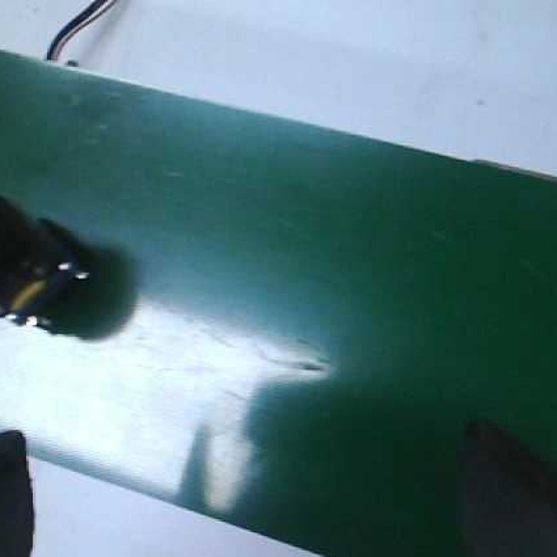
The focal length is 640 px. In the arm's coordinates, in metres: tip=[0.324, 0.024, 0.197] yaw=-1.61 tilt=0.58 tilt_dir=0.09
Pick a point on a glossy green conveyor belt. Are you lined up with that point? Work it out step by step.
Glossy green conveyor belt: at (315, 298)
Going straight down, the gripper lands at: (285, 459)
Gap right in the picture ≈ 0.013 m
Gap up in the picture ≈ 0.056 m
Picture right, in the arm's axes = (cos(yaw), sin(yaw)) = (cos(-1.61), sin(-1.61)) = (-0.039, -0.999)
Picture up, in the arm's axes = (-sin(yaw), cos(yaw)) = (0.999, -0.039)
Move = gap right × picture right + gap up × picture up = 0.013 × (-0.039, -0.999) + 0.056 × (0.999, -0.039) = (0.055, -0.015) m
Goal = tip + move = (0.324, 0.024) + (0.055, -0.015) = (0.379, 0.009) m
Distance to move = √(0.055² + (-0.015)²) = 0.057 m
Lined up (within 0.02 m)? 0.057 ≥ 0.02, so no
